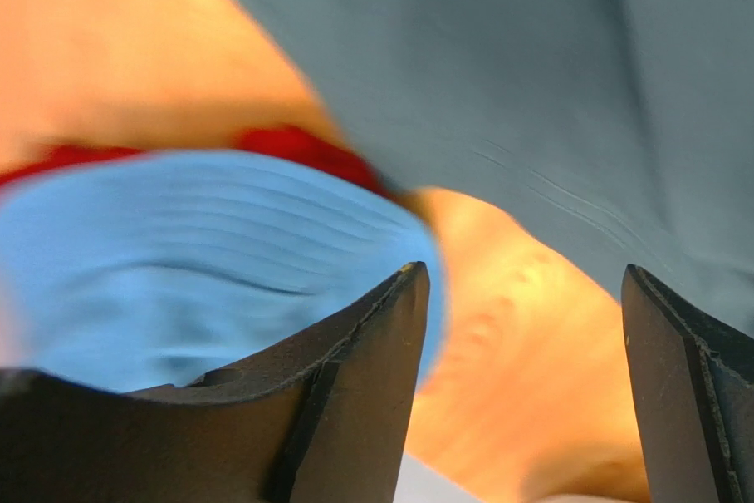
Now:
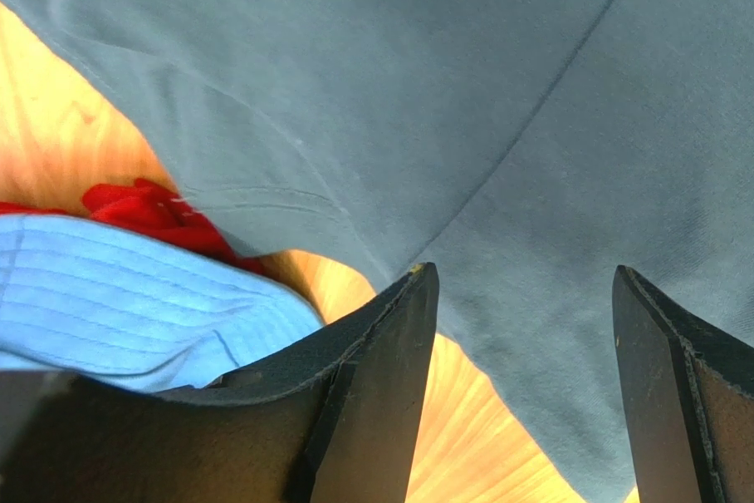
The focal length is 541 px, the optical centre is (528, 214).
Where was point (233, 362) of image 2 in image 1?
[353, 294]
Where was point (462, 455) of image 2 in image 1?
[555, 378]
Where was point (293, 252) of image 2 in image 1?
[431, 188]
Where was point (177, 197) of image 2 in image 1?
[330, 138]
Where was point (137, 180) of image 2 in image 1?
[287, 125]
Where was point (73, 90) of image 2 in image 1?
[242, 40]
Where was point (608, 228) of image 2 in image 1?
[732, 157]
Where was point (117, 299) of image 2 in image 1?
[295, 220]
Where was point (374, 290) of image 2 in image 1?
[504, 222]
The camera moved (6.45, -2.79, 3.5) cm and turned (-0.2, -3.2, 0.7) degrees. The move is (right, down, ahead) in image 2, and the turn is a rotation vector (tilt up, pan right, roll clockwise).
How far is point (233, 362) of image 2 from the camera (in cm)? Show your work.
Same point in image 1: (353, 294)
Lens distortion: small
Corrected for the turn = (353, 294) rotated by (0.2, 3.2, -0.7) degrees = (387, 293)
Shift in x = 387 - 233 = 154 px
Pixels from centre = 387 - 528 = -141 px
Depth = (focal length * move right - pixels from centre * move ahead) / shift = (541 * 6.45 - (-141) * 3.5) / 154 = (3489.45 - (-493.5)) / 154 = 3982.95 / 154 = 25.9 cm
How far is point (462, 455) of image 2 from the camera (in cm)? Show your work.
Same point in image 1: (555, 378)
Lens distortion: small
Corrected for the turn = (555, 378) rotated by (0.2, 3.2, -0.7) degrees = (587, 376)
Shift in x = 587 - 462 = 125 px
Pixels from centre = 587 - 528 = 59 px
Depth = (focal length * move right - pixels from centre * move ahead) / shift = (541 * 6.45 - 59 * 3.5) / 125 = (3489.45 - 206.5) / 125 = 3282.95 / 125 = 26.3 cm
